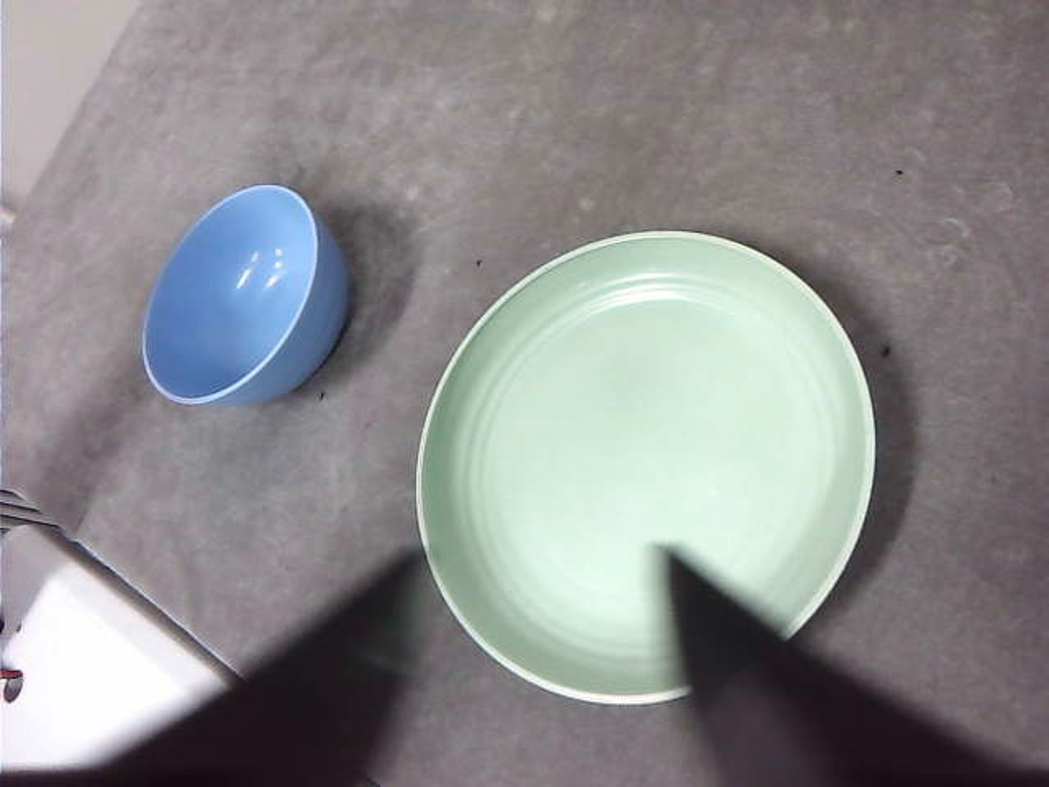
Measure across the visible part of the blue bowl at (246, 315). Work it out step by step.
Actual size ≈ 13.1 cm
Opposite edges: (160, 391), (324, 228)
Size in pixels = sqrt((324 - 160)^2 + (391 - 228)^2) = 231 px
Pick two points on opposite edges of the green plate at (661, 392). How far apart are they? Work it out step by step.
Actual size ≈ 19.5 cm
Opposite edges: (437, 576), (851, 347)
Size in pixels = sqrt((851 - 437)^2 + (576 - 347)^2) = 473 px
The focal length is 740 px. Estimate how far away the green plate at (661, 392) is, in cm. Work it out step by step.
Depth = focal length * actual size / size in pixels = 740 * 19.5 / 473 = 30.5 cm
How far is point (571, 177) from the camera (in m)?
0.406
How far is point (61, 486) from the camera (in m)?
0.532
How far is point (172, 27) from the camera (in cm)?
70.4
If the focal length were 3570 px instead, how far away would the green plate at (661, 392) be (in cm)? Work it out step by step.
Depth = focal length * actual size / size in pixels = 3570 * 19.5 / 473 = 147.2 cm
